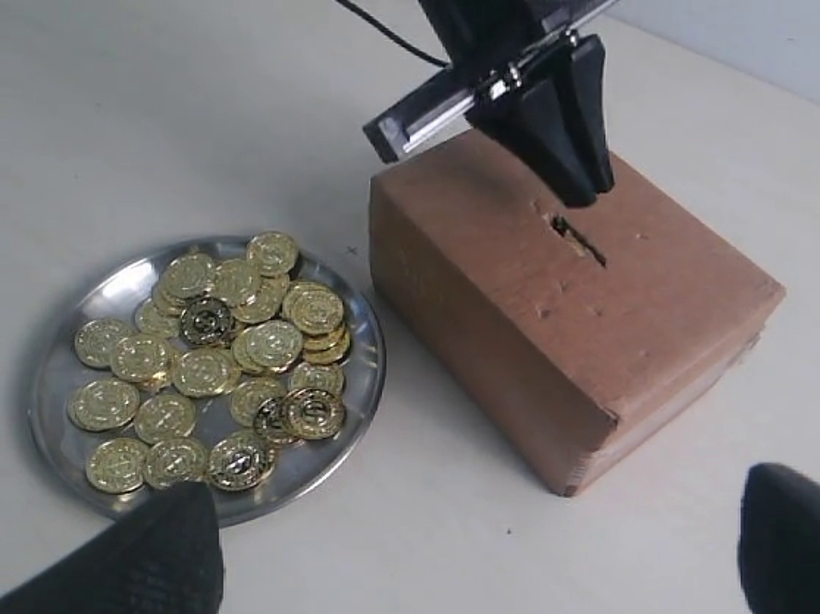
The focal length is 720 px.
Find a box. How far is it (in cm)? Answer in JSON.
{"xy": [590, 322], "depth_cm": 35.8}
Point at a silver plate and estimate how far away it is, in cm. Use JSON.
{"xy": [309, 463], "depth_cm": 41.3}
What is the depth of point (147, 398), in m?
0.43
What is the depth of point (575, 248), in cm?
38.7
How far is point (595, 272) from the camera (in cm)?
37.7
